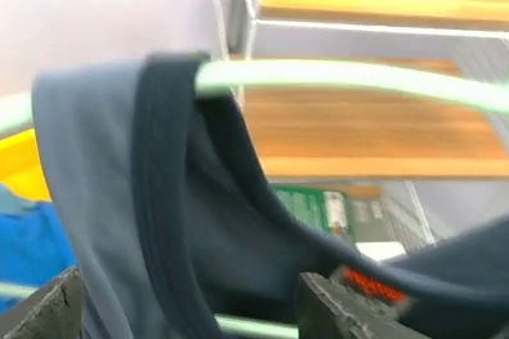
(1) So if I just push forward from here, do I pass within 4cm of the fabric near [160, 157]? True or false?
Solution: true
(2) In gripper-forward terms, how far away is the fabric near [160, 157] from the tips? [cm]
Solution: 3.0
